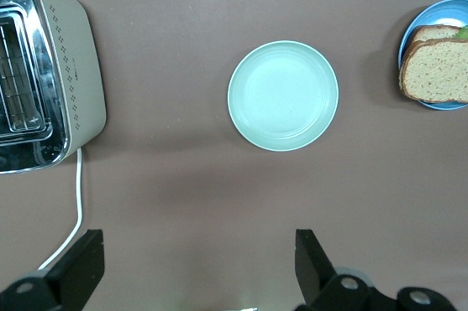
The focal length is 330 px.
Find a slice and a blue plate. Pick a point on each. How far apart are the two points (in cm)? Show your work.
Slice: at (443, 69), depth: about 55.2 cm
Blue plate: at (282, 90), depth: about 59.6 cm
Difference in the image plane: about 26.9 cm
Depth difference = 59.6 - 55.2 = 4.4 cm
Straight-line distance = sqrt(difference in the image plane^2 + depth difference^2) = sqrt(26.9^2 + 4.4^2) = 27.3 cm
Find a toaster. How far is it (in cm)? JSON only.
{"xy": [27, 96], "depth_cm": 42.5}
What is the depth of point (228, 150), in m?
0.62
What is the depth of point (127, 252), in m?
0.64
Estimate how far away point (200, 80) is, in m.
0.59
